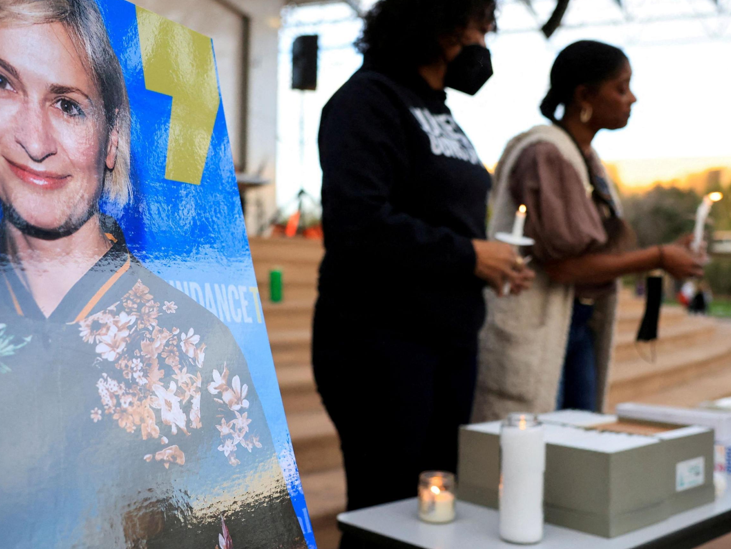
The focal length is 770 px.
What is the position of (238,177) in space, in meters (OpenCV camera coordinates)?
(-1.57, -1.20, 9.44)

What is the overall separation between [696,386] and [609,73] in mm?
4358

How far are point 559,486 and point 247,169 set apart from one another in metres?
9.22

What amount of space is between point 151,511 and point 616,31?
55.7ft

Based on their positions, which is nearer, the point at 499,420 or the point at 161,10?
the point at 499,420

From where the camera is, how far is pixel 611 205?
1.58 metres

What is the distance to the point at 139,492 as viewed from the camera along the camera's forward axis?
2.07 ft

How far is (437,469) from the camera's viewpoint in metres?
1.32

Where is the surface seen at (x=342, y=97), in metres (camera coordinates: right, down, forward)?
(-0.04, -0.28, 1.22)

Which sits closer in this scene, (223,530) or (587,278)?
(223,530)

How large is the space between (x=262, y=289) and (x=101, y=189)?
433 centimetres

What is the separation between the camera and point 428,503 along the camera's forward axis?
1.03 m

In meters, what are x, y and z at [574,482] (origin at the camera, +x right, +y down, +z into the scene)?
(0.27, 0.27, 1.00)

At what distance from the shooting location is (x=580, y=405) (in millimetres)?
1574

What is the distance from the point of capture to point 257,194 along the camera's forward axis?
10.1 m

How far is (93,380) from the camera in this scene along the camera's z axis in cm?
63

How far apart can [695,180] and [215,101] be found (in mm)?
20723

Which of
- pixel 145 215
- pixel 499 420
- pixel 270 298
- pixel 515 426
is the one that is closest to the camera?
pixel 145 215

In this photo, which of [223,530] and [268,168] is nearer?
[223,530]

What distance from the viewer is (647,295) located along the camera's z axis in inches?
63.3

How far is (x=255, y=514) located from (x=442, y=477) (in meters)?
0.38

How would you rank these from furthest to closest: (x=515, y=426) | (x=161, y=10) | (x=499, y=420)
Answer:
(x=161, y=10) → (x=499, y=420) → (x=515, y=426)

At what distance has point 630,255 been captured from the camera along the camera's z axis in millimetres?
1457
